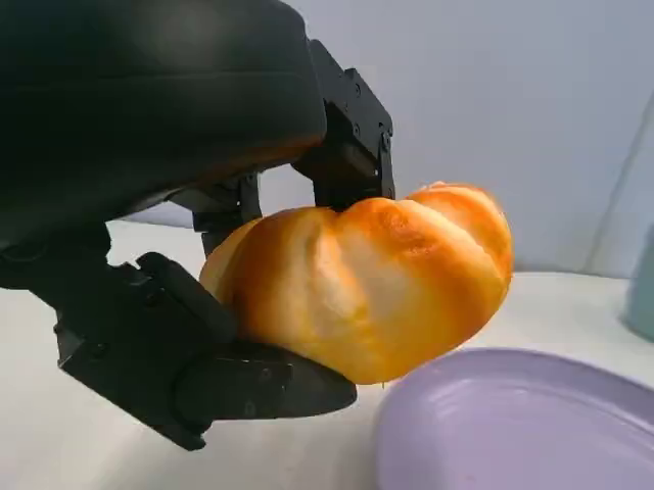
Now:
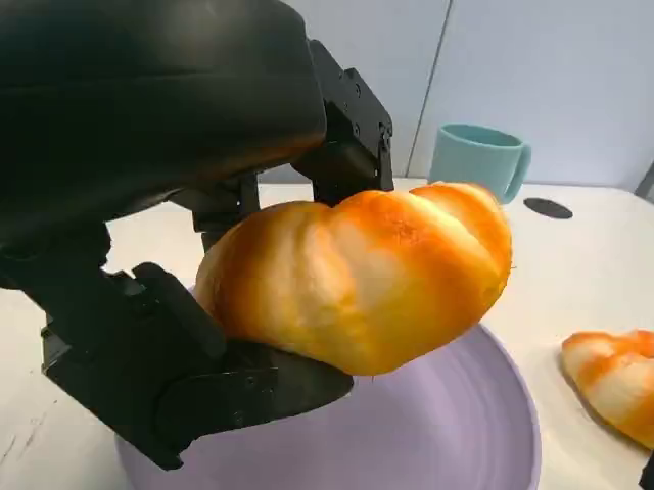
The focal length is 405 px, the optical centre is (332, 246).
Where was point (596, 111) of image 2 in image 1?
out of view
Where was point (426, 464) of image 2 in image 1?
out of view
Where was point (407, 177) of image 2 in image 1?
[585, 276]
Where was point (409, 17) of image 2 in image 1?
[606, 116]
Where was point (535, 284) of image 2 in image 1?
out of view
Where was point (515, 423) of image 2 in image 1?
out of view
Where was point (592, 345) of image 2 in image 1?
out of view
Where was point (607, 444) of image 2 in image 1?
out of view
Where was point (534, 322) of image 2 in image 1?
out of view
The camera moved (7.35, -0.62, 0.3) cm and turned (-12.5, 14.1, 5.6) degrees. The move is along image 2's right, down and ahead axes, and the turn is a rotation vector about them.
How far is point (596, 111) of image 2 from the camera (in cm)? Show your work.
Same point in image 1: out of view, so can't triangulate
Estimated depth ≈ 47.6 cm
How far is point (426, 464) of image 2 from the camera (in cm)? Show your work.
Same point in image 1: out of view, so can't triangulate
Estimated depth ≈ 19.0 cm
